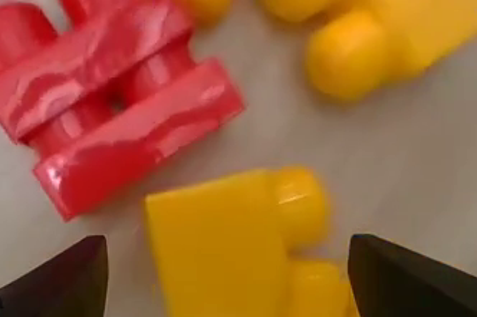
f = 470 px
Which way could the red block at pixel (101, 75) slide in the image and risk hitting the yellow block at pixel (237, 274), right or left?
right

Shifting my gaze from the red block at pixel (101, 75) to the yellow block at pixel (237, 274) in this shot, do my eyes move left or right?
right

